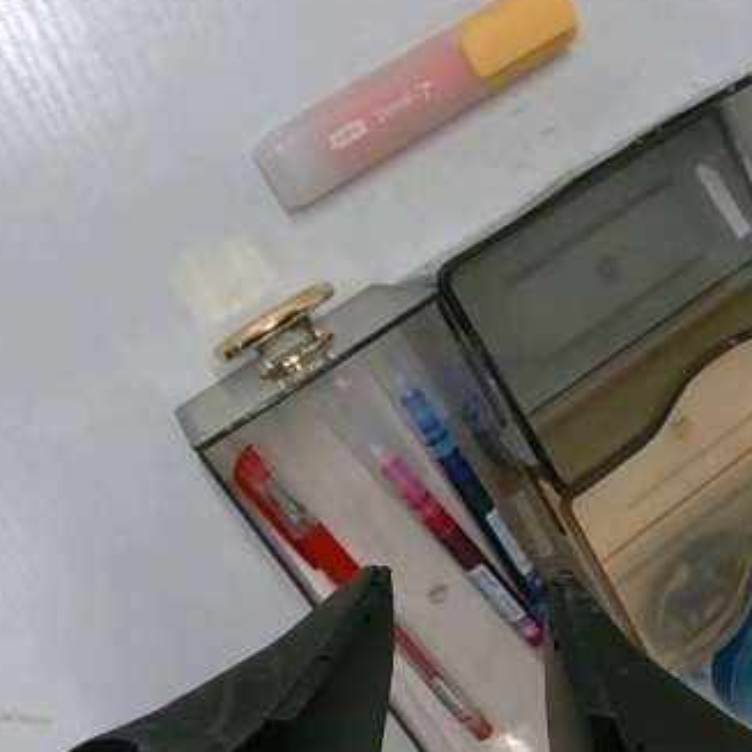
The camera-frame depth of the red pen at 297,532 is 30.6 centimetres.
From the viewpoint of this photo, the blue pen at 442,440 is 31.8 centimetres away.
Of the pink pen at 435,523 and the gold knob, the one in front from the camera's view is the gold knob.
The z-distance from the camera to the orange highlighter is 28.5 centimetres.
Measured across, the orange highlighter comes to 2.5 centimetres.
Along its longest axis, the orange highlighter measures 11.6 centimetres.
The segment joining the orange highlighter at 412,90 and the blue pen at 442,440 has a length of 11.5 centimetres.
